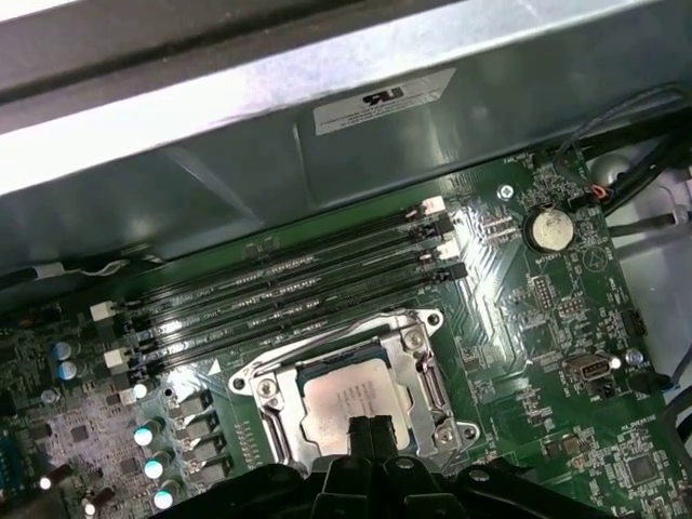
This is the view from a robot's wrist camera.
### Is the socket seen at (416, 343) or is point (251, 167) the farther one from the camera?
The socket seen at (416, 343).

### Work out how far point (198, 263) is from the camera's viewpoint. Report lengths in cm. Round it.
Approx. 20 cm.

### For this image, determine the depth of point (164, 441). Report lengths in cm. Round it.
Approx. 19 cm.

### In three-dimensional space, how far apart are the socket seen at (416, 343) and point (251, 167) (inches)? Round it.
Approx. 5 in.

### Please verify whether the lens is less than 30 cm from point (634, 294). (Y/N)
Y.

